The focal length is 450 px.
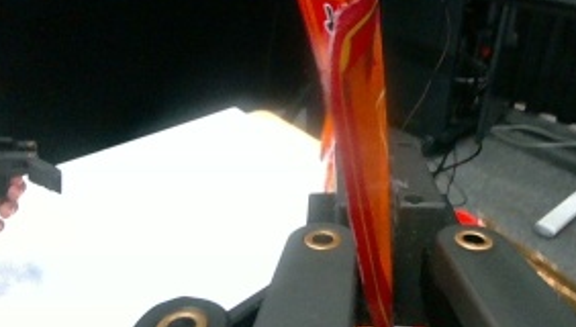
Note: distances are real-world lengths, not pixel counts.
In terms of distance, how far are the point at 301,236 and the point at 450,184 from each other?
1.760 metres

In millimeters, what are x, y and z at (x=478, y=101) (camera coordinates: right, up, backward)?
(863, 282, -1926)

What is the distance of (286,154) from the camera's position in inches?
29.09

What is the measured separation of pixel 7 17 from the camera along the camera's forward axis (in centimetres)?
116.0

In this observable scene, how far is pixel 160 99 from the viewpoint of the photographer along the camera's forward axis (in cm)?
152.0

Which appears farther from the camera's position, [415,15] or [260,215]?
[415,15]

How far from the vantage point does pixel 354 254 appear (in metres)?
0.068

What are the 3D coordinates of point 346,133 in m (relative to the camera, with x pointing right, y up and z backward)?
(0.009, 0.004, -0.064)

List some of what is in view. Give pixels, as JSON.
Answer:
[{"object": "thin orange bag", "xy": [360, 129]}]

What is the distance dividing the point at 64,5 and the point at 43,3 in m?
0.049

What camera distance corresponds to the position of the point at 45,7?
1200mm

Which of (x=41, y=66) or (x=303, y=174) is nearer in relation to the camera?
(x=303, y=174)

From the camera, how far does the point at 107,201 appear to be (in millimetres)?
646

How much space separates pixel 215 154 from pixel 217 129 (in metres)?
0.082

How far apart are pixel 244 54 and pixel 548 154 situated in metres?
1.382

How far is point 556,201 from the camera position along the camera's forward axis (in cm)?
159.3

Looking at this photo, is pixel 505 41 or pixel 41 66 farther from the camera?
pixel 505 41

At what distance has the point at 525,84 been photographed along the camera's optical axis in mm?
2139
